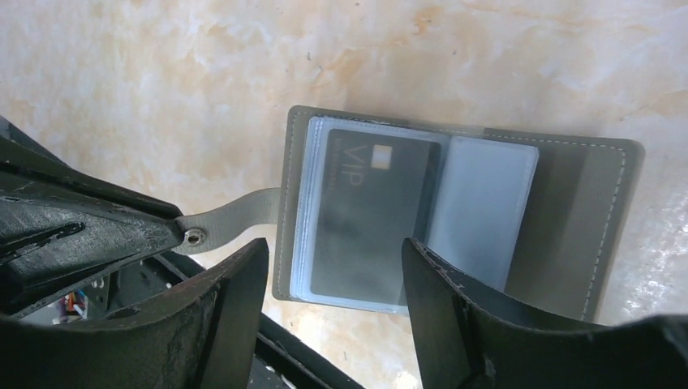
Poking the strap at pixel x=211, y=228 so it drifts toward the thin credit card at pixel x=380, y=166: right or left side, as the camera sees it?
left

To crop this photo so the thin credit card at pixel x=380, y=166 is cut out but the strap at pixel x=211, y=228 stays in, which side should be trimmed: left or right?
right

